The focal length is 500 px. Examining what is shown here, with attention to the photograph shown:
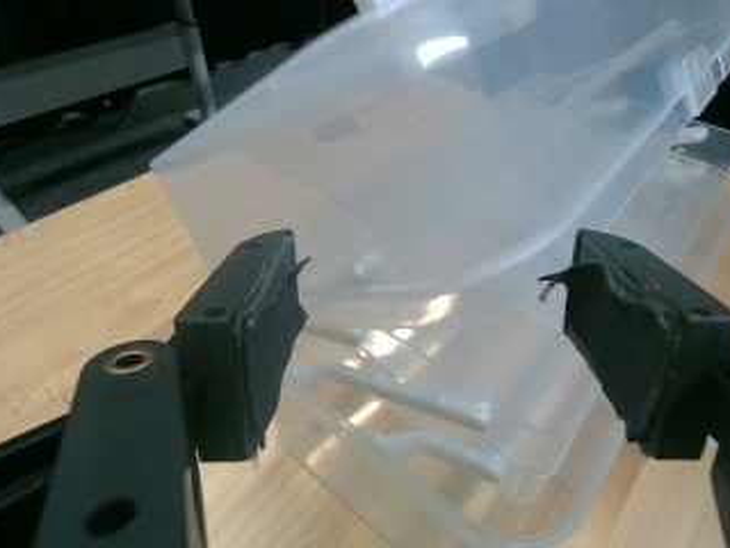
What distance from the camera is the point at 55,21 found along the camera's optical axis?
1612 mm

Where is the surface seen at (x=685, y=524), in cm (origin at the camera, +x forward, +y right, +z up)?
(27.4, 18.7, -14.6)

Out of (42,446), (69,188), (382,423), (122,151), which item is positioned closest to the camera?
(42,446)

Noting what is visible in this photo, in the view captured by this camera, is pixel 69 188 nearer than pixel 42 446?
No

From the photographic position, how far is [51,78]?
5.067ft

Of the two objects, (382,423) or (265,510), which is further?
(382,423)

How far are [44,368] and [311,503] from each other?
223mm

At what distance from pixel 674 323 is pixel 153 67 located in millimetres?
1976

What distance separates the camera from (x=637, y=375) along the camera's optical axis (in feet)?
0.273

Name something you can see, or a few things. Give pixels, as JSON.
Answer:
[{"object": "raised lid", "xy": [464, 147]}]

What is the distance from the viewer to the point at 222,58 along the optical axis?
94.51 inches

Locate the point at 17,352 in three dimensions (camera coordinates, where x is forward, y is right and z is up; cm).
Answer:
(38.1, -25.5, -5.8)

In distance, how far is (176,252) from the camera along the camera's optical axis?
460 mm

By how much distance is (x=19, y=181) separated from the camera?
173.5 cm

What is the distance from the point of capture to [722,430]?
0.238 feet

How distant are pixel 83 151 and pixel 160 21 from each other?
21.68 inches

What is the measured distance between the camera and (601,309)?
93mm

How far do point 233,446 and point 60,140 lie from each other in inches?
87.53
